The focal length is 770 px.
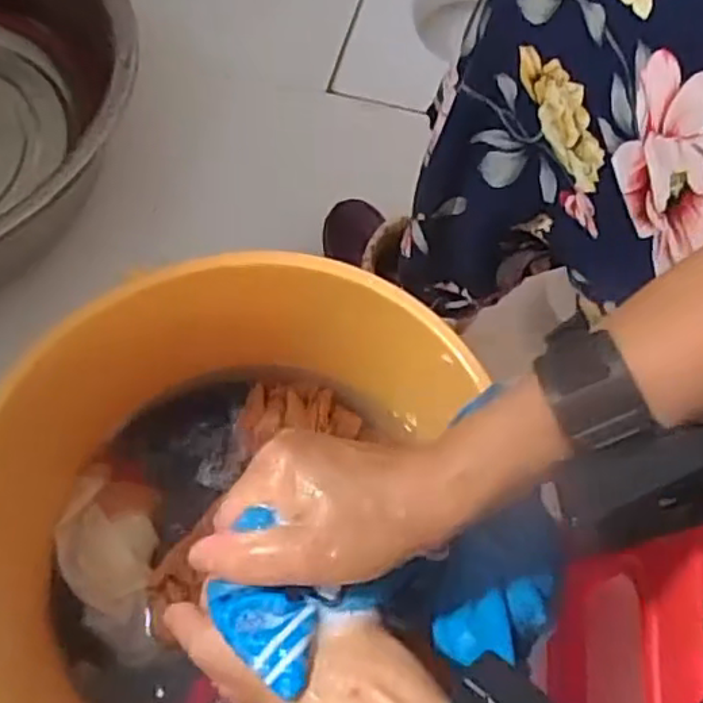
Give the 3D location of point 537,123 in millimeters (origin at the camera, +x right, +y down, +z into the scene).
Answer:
(119, -148, 480)

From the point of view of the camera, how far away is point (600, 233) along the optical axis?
1.569 feet

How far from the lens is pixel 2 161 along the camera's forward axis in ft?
2.961

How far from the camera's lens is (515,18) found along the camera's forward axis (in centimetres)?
44.4

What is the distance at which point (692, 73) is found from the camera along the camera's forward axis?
0.394 m

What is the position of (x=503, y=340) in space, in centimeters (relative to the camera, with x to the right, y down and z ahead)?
(16.1, -1.7, 82.0)

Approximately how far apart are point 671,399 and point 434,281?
31.6 centimetres

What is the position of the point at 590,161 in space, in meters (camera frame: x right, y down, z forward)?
(0.144, -0.116, 0.454)

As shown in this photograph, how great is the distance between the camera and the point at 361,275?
1.648 feet

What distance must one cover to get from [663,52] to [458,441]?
0.774ft

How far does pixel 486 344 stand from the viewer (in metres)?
0.824

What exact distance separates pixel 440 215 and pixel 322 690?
1.125 ft

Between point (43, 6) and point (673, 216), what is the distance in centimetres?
87.7

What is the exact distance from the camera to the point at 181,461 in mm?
573

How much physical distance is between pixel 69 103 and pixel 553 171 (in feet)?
2.229

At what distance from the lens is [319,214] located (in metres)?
1.080

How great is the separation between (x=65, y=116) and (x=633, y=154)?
2.443 ft

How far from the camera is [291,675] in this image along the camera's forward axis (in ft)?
1.111
